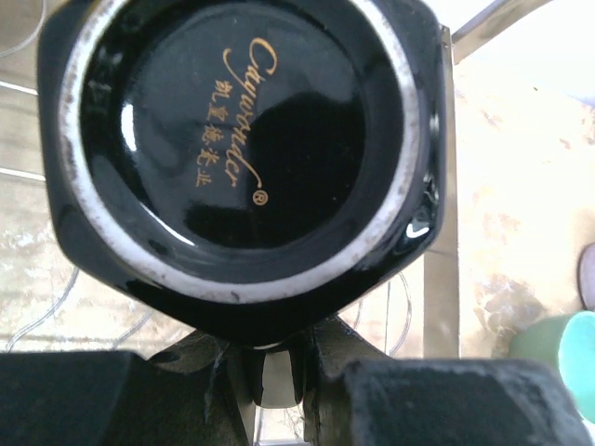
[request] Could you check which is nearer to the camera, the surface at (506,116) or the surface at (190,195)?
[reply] the surface at (190,195)
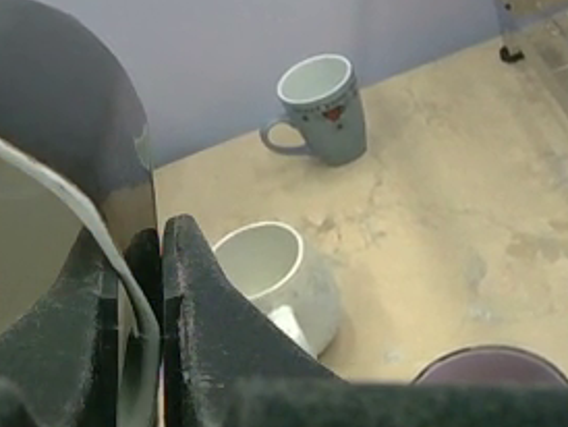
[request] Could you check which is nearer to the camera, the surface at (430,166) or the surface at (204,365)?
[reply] the surface at (204,365)
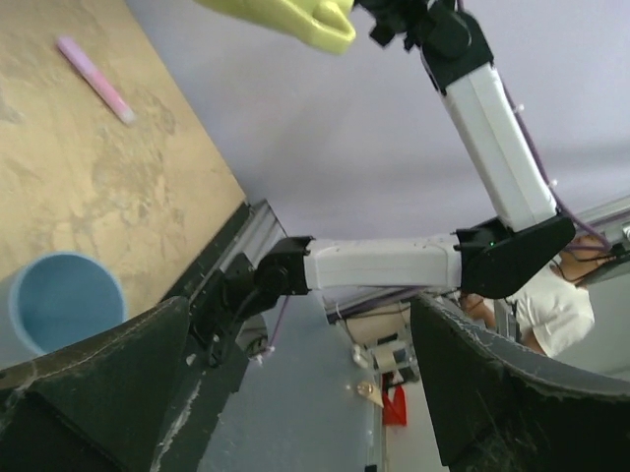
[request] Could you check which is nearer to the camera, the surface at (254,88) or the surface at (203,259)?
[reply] the surface at (203,259)
